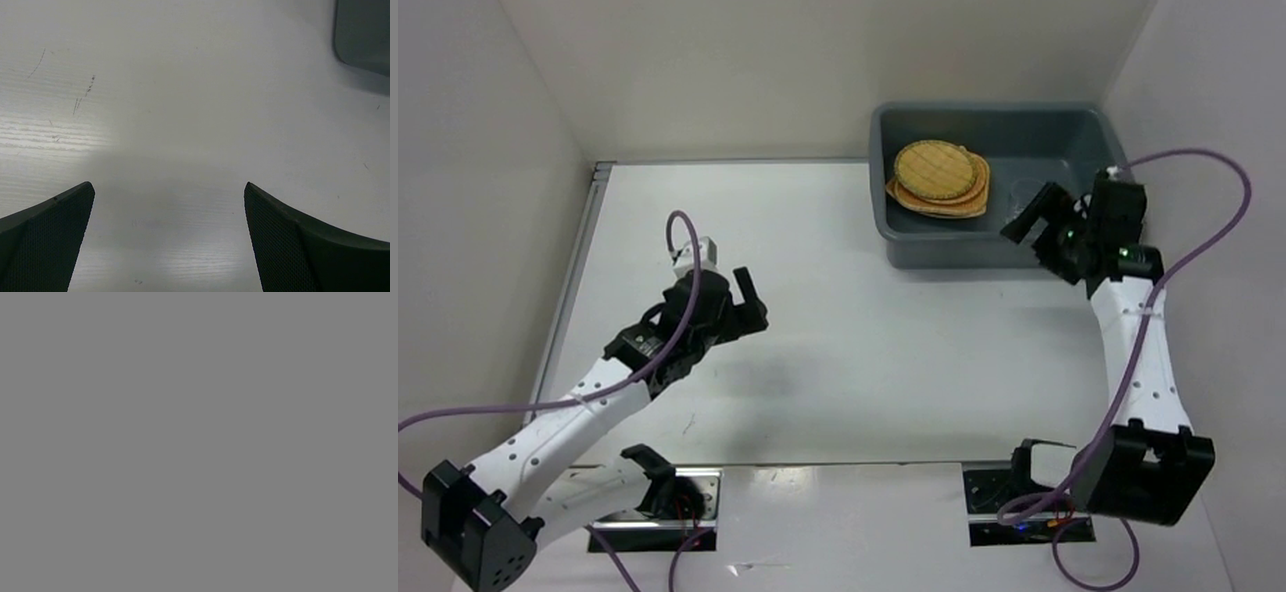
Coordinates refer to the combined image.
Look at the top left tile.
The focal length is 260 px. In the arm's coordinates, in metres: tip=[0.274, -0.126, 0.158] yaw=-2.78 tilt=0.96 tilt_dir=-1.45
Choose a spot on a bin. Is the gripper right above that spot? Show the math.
Bin: at (364, 30)
Where the gripper would land: (128, 177)
Error right in the picture ~ 0.280 m
Error up in the picture ~ 0.186 m
Picture right, in the arm's axes = (cos(yaw), sin(yaw)) = (cos(-2.78), sin(-2.78)) = (-0.935, -0.354)
Picture up, in the arm's axes = (-sin(yaw), cos(yaw)) = (0.354, -0.935)
Move = error right * picture right + error up * picture up = 0.280 * (-0.935, -0.354) + 0.186 * (0.354, -0.935) = (-0.196, -0.273) m
Goal = tip + move = (0.274, -0.126) + (-0.196, -0.273) = (0.078, -0.399) m
Distance to move = sqrt((-0.196)**2 + (-0.273)**2) = 0.336 m
Lined up (within 0.02 m)? 0.336 >= 0.02, so no
